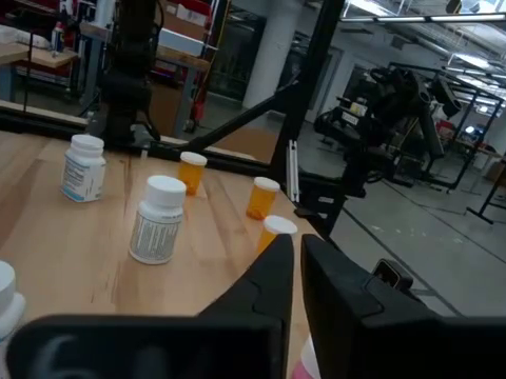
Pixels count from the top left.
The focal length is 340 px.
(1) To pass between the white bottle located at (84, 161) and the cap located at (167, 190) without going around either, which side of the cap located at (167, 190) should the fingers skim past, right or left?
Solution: left
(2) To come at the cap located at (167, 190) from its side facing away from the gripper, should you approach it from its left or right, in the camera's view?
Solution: left
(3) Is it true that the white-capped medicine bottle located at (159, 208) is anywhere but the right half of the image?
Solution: yes
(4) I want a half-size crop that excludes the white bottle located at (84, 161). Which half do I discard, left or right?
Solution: left
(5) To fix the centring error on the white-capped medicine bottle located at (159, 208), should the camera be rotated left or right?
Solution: left
